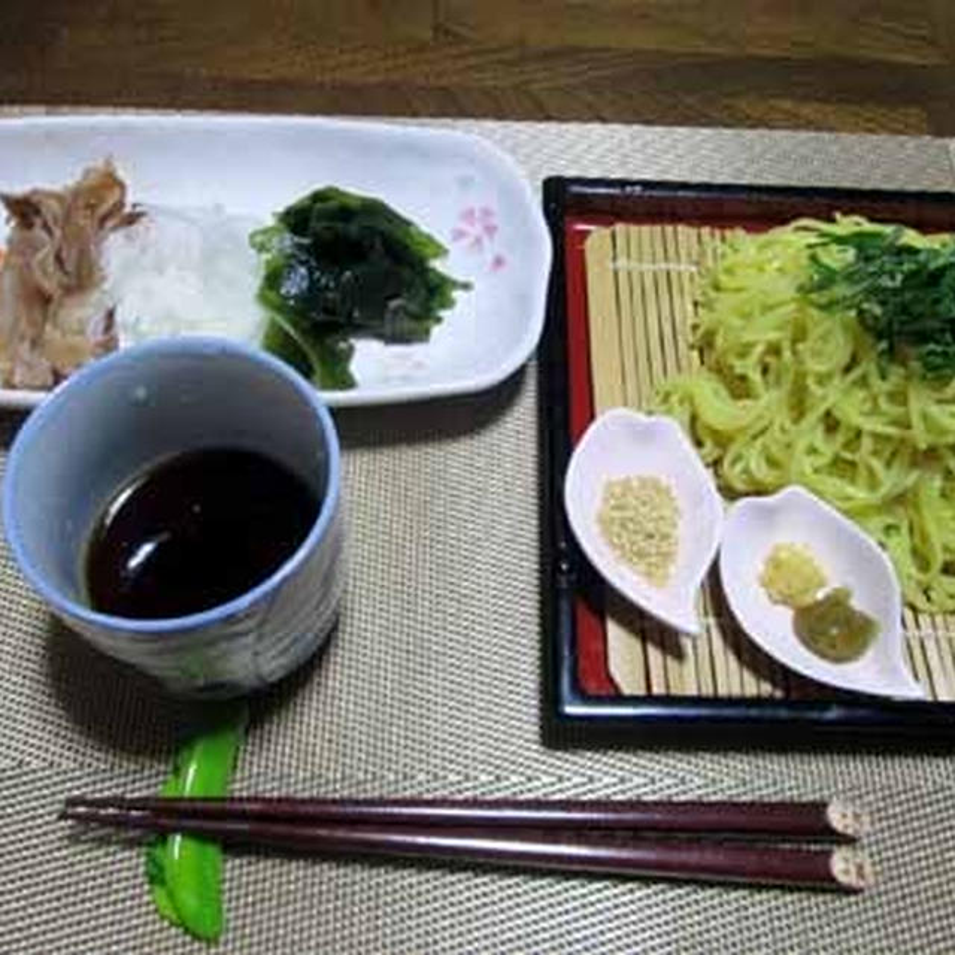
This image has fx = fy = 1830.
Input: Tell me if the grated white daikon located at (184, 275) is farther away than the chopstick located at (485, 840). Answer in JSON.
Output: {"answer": true}
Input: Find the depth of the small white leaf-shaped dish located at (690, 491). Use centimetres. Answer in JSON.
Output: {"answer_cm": 55.9}
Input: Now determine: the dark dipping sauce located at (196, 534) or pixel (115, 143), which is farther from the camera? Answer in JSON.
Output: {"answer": "pixel (115, 143)"}
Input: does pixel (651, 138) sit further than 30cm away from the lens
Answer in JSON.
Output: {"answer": true}
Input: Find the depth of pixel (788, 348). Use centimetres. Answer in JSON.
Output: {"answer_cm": 58.0}
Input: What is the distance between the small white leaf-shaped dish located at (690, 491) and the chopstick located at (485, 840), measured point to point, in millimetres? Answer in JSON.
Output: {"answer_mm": 129}
